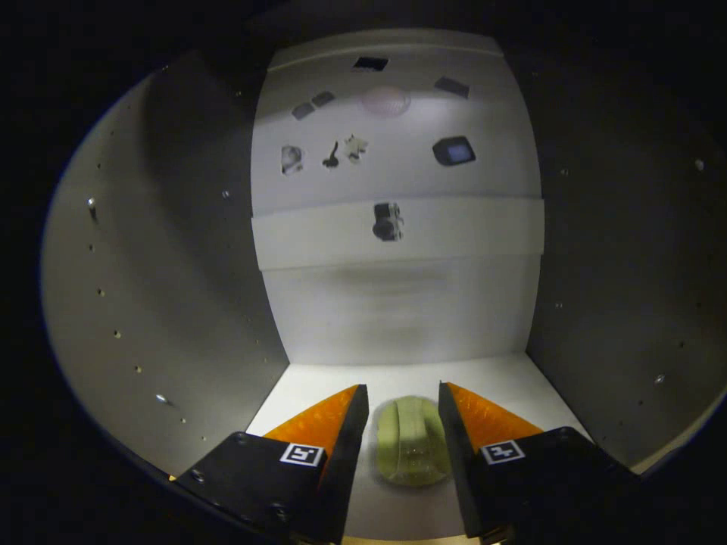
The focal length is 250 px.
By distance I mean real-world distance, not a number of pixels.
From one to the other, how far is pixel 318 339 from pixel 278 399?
0.343 feet

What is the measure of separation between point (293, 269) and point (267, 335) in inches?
4.03

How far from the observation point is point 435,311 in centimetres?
27.5

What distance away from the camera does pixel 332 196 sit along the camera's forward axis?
25.7cm

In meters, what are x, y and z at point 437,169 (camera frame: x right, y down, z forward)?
(0.073, -0.126, 0.234)

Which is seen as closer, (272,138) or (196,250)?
(196,250)

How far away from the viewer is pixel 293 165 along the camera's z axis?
25.6 cm

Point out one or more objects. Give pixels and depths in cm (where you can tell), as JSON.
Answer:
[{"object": "small dark fitting", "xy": [388, 222], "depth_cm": 25.4}, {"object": "back wall", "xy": [398, 310], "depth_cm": 28.0}, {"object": "cabinet", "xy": [163, 303]}]

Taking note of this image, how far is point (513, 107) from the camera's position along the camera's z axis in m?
0.193

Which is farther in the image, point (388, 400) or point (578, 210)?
point (388, 400)

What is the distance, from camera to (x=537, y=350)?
9.65 inches

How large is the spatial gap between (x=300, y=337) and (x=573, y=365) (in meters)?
0.327

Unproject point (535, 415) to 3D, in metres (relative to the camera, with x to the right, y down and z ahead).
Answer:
(0.164, 0.165, 0.163)

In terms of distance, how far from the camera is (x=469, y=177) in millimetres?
229

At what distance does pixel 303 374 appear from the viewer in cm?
29.9

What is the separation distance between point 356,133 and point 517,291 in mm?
284

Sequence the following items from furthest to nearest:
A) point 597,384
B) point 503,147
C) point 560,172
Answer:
point 503,147 → point 560,172 → point 597,384

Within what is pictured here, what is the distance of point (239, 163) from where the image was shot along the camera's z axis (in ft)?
0.789
